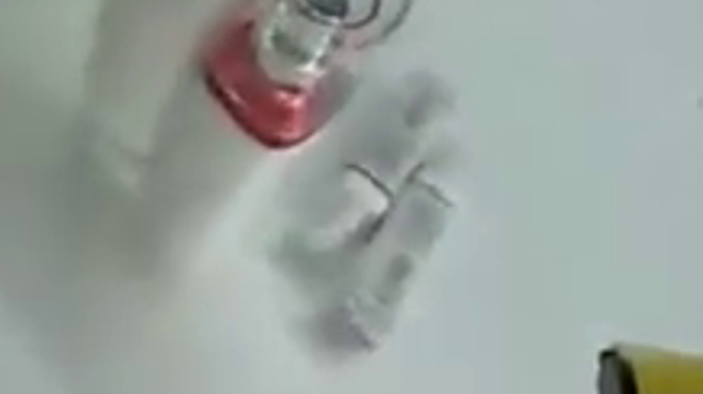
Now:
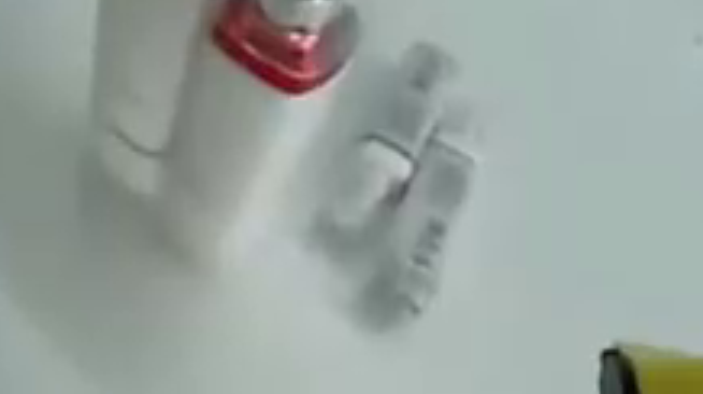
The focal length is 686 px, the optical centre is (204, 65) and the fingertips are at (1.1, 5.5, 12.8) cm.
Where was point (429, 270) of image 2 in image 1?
[389, 308]
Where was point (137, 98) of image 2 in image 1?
[129, 104]
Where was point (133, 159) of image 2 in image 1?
[120, 161]
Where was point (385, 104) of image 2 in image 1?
[371, 138]
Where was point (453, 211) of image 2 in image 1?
[423, 250]
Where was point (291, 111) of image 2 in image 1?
[270, 160]
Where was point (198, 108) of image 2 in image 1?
[182, 134]
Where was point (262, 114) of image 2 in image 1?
[242, 158]
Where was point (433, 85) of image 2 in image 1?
[424, 121]
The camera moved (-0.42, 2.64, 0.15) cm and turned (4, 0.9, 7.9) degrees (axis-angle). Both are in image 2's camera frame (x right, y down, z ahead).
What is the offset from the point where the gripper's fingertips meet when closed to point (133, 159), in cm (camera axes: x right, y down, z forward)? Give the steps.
Match in image 1: (120, 161)
Lens distortion: small
Corrected for the turn = (120, 161) rotated by (-4, -0.9, -7.9) degrees = (125, 222)
Shift in y = 222 - 159 = 63 px
Pixels from centre = 222 - 65 = 157 px
Depth = (focal length · move down - pixels from centre · move ahead) / shift = (686 · 2.64 - 157 · 0.15) / 63 = (1811.04 - 23.55) / 63 = 1787.49 / 63 = 28.4 cm
Right of the camera = (x - centre x) · depth / focal length = (133 - 204) · 28.4 / 686 = -2.9 cm
Down from the camera = (y - centre y) · depth / focal length = (159 - 65) · 28.4 / 686 = 3.9 cm
From the fingertips = (right, down, depth) - fingertips = (-2.9, 3.9, 28.4) - (1.1, 5.5, 12.8) = (-4.0, -1.6, 15.6) cm
If I closed now, would that point be between the fingertips? no
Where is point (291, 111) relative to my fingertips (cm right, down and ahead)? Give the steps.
Match in image 1: (270, 160)
Lens distortion: small
Corrected for the turn = (270, 160) rotated by (-4, -0.9, -7.9) degrees = (276, 200)
Shift in y = 200 - 111 = 89 px
Pixels from centre = 200 - 65 = 135 px
Depth = (focal length · move down - pixels from centre · move ahead) / shift = (686 · 2.64 - 135 · 0.15) / 89 = (1811.04 - 20.25) / 89 = 1790.79 / 89 = 20.1 cm
Right of the camera = (x - centre x) · depth / focal length = (291 - 204) · 20.1 / 686 = 2.5 cm
Down from the camera = (y - centre y) · depth / focal length = (111 - 65) · 20.1 / 686 = 1.3 cm
From the fingertips = (right, down, depth) - fingertips = (2.5, 1.3, 20.1) - (1.1, 5.5, 12.8) = (1.4, -4.2, 7.3) cm
If I closed now, would that point be between the fingertips? no
